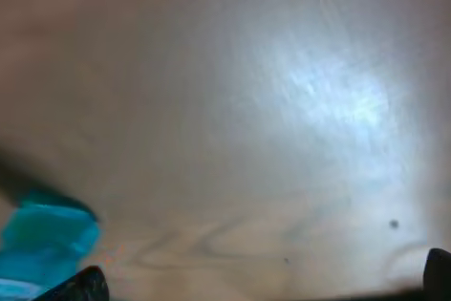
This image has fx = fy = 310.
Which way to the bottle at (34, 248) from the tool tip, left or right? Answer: left
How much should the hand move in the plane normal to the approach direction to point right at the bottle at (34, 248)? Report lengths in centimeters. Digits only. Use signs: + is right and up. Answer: (-18.3, -9.2)
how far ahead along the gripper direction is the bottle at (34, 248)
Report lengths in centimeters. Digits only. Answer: 13.0
